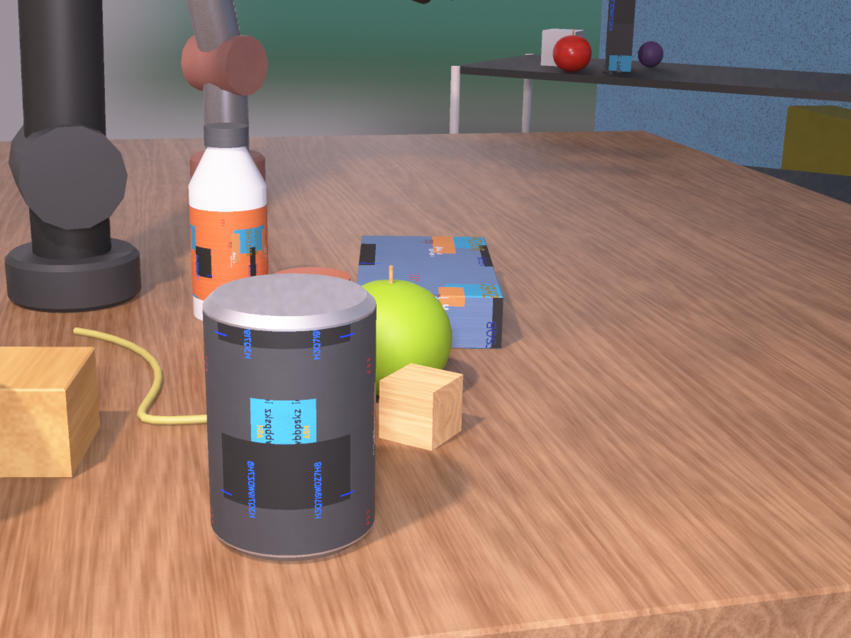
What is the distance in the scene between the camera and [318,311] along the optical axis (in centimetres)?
47.8

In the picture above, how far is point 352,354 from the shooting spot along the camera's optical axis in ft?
1.589

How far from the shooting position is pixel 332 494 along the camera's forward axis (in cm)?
49.6

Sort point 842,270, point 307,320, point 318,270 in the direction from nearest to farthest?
point 307,320
point 318,270
point 842,270

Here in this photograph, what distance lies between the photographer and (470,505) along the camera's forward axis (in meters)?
0.557

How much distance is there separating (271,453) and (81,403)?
15.7 cm

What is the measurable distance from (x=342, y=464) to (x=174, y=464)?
0.136m

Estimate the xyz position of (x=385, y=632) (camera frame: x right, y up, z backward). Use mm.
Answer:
(-15, -121, -452)

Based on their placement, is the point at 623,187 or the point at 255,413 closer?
the point at 255,413

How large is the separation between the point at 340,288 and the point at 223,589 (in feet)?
0.446

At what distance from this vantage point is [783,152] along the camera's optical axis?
3.586 metres

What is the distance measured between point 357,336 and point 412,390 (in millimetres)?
134

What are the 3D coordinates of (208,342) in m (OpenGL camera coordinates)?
(-0.090, -0.010, -0.488)

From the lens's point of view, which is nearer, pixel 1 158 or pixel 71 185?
pixel 71 185

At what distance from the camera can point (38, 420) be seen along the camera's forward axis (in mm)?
567

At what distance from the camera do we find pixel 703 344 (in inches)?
31.30

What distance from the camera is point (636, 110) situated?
5.233 m
